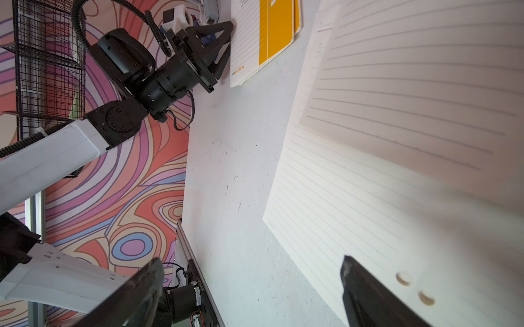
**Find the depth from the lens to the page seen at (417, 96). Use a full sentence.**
The page seen at (417, 96) is at a depth of 0.119 m.

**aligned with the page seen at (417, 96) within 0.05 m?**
No.

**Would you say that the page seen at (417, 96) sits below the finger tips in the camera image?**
No.

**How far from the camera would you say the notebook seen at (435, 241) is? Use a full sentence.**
The image puts the notebook seen at (435, 241) at a depth of 0.111 m.

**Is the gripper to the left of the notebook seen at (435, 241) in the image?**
Yes.

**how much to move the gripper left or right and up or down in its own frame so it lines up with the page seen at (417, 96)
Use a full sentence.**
To line the gripper up with the page seen at (417, 96) in its own frame, it should move 0.106 m right and 0.071 m up.

